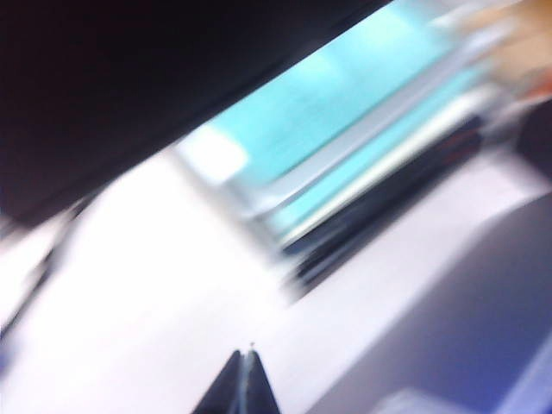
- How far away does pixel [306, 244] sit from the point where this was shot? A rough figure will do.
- Along the camera's viewing axis, pixel [306, 244] is 34 centimetres out.
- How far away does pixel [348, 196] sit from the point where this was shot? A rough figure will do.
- Along the camera's viewing axis, pixel [348, 196] is 35 centimetres out.
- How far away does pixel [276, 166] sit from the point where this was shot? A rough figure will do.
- Along the camera's viewing axis, pixel [276, 166] is 31 centimetres out.
